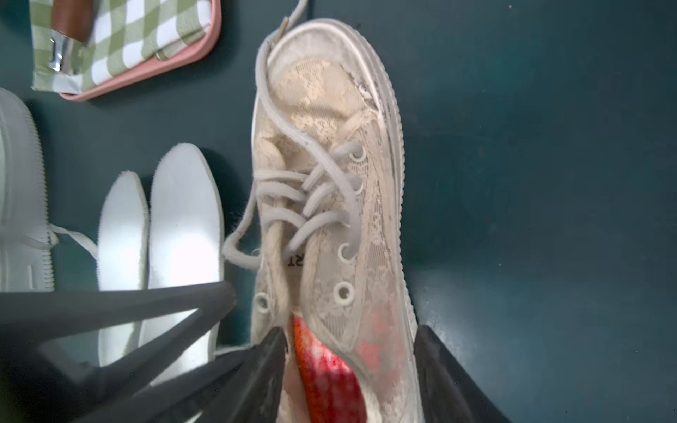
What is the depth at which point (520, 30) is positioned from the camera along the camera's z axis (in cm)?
14.9

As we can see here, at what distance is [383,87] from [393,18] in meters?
0.088

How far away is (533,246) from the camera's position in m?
0.144

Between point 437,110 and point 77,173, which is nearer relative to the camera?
point 437,110

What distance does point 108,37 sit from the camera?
242 mm

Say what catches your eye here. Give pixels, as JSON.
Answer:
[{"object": "red patterned insole", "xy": [329, 384]}]

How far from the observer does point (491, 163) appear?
0.498 ft

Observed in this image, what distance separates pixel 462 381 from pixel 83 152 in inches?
15.60

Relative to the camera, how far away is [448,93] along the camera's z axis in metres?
0.160

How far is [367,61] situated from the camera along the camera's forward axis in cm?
11.9

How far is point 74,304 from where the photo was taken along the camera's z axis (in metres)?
0.087

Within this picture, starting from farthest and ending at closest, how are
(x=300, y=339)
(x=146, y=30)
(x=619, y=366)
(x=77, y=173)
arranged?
1. (x=77, y=173)
2. (x=146, y=30)
3. (x=619, y=366)
4. (x=300, y=339)

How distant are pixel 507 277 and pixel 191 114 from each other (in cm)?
28.4

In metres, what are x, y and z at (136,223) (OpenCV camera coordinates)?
(-0.186, 0.013, 0.215)

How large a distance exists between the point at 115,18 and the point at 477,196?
376 millimetres

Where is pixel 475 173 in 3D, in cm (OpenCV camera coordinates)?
(8.7, -2.1, 15.4)

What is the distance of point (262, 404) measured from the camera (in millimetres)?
68

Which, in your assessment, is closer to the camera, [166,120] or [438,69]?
[438,69]
